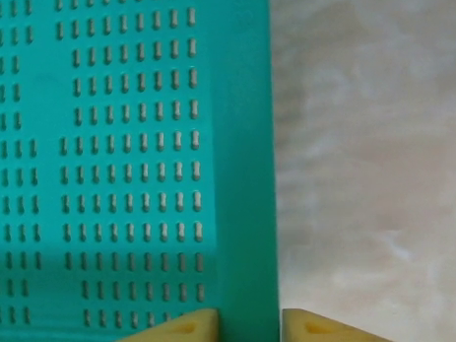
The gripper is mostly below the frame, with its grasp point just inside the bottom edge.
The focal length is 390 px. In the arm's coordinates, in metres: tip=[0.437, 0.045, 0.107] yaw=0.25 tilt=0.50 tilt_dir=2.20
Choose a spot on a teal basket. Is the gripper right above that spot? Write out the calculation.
Teal basket: at (104, 166)
Spot straight below the gripper: (253, 327)
Offset right in the picture ≈ -0.080 m
Offset up in the picture ≈ 0.042 m
Picture right, in the arm's axes = (cos(yaw), sin(yaw)) = (cos(0.25), sin(0.25)) = (0.969, 0.247)
Picture up, in the arm's axes = (-sin(yaw), cos(yaw)) = (-0.247, 0.969)
Move = offset right × picture right + offset up × picture up = -0.080 × (0.969, 0.247) + 0.042 × (-0.247, 0.969) = (-0.088, 0.021) m
New position = tip + move = (0.437, 0.045) + (-0.088, 0.021) = (0.349, 0.066) m
Distance to move = √((-0.088)² + 0.021²) = 0.090 m
Lined up (within 0.02 m)? 0.090 ≥ 0.02, so no
